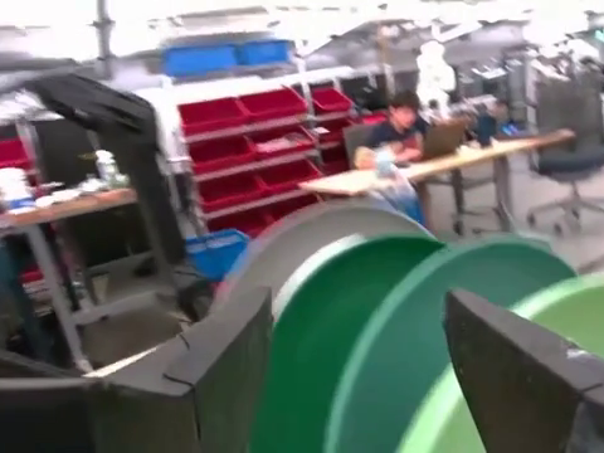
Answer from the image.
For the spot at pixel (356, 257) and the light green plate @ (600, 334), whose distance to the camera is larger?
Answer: The spot at pixel (356, 257).
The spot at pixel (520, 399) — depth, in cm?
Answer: 6.8 centimeters.
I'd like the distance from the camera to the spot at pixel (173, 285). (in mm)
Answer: 588 millimeters.
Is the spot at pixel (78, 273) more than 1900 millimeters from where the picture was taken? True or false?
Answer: True.
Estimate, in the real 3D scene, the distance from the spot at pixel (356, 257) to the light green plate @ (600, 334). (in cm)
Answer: 15.3 centimeters.
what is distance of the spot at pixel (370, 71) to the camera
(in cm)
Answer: 500.2 centimeters.
